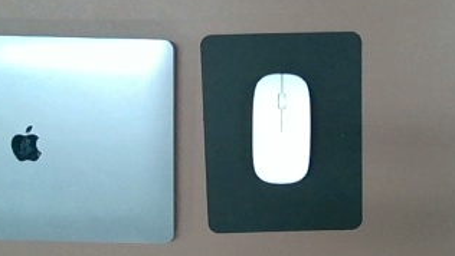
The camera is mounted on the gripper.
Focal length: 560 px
If the laptop were nudged slightly to the right from the camera's view, would the laptop and the mouse end up further apart or closer together?
(a) further apart
(b) closer together
=> b
To push the laptop off the nearer of the photo's left and right edges, which side of it do I poke, left or right?
(a) right
(b) left
=> a
Suppose the laptop gets the label 'larger item' and the mouse gets 'smaller item'. Is that labeling mistaken?
(a) yes
(b) no
=> b
